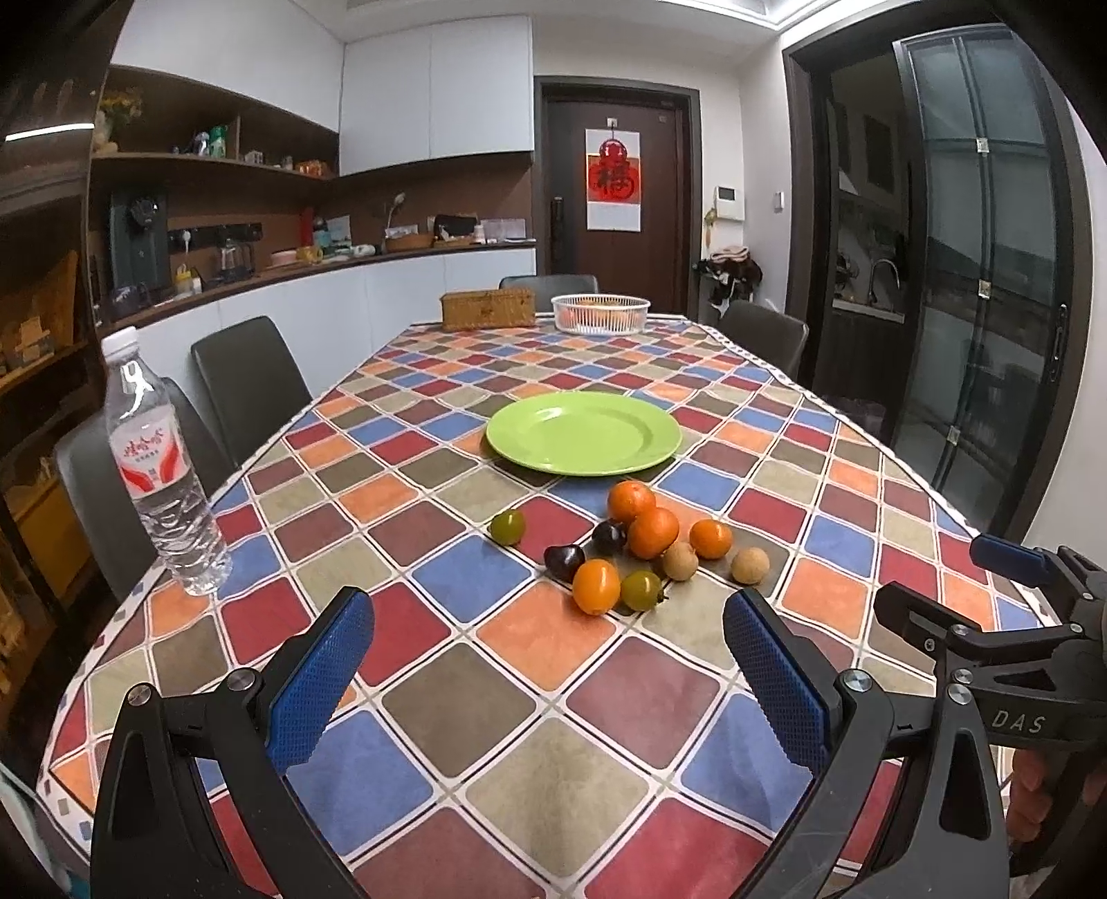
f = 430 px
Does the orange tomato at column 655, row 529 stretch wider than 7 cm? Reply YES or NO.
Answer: NO
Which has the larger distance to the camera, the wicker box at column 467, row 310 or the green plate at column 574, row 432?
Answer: wicker box
